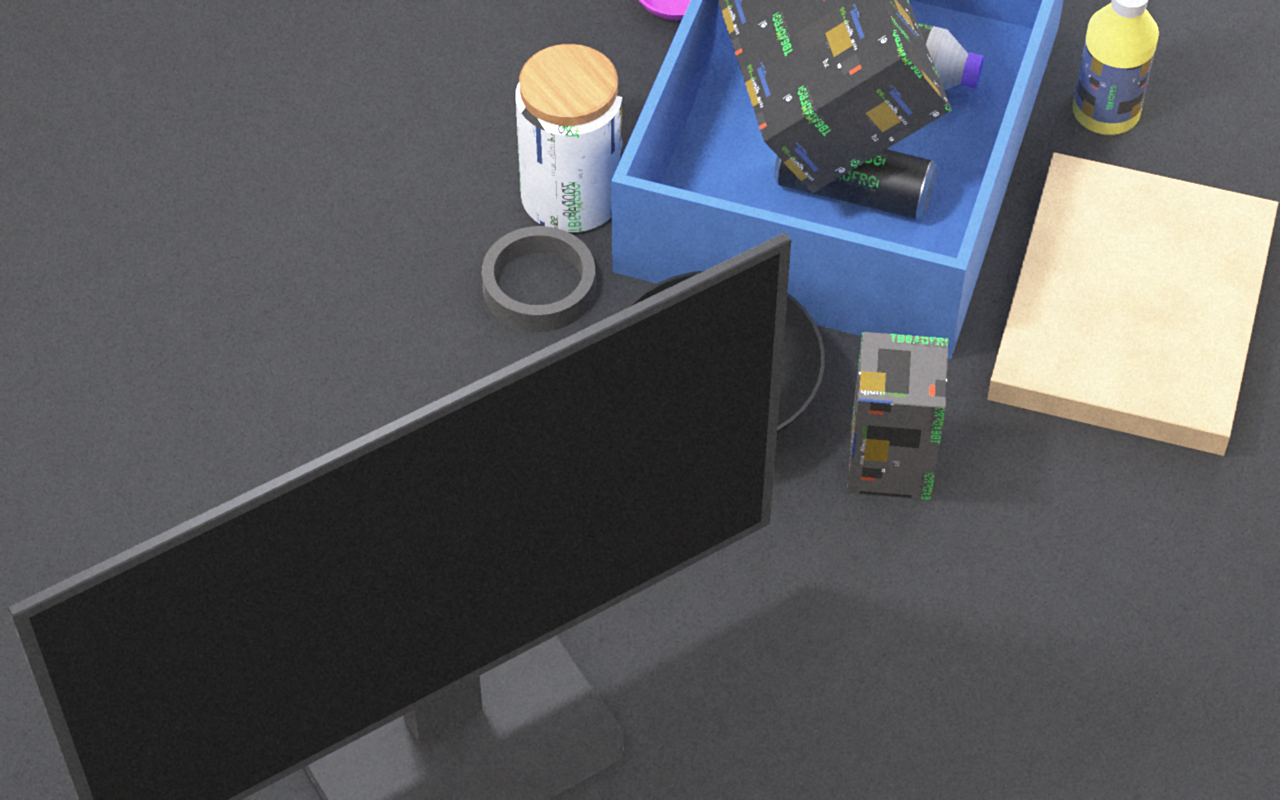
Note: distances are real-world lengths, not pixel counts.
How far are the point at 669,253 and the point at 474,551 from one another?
0.492 m

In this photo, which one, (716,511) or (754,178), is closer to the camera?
(716,511)

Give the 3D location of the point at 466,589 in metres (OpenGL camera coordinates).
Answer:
(-0.121, -0.133, -1.861)

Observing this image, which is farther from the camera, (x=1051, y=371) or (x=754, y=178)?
(x=754, y=178)

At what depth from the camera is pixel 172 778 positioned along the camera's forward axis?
1828 mm

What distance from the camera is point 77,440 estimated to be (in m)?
2.184

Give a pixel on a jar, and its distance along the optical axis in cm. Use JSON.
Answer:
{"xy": [568, 136], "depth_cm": 220.5}

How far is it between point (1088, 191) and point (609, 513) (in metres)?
0.638

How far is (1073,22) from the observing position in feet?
8.077

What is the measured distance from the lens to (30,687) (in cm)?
204.9

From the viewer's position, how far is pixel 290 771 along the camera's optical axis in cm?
191.2

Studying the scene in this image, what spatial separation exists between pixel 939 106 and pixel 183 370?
26.32 inches

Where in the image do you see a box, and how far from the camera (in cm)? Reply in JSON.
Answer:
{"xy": [1135, 303], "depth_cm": 223.4}

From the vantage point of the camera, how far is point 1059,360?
2199 millimetres

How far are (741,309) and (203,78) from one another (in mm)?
815

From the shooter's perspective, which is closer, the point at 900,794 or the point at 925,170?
the point at 900,794

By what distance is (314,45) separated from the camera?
8.016ft

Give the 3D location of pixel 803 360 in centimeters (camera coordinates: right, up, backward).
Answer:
(13.5, 3.3, -219.2)

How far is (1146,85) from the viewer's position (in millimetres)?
2353
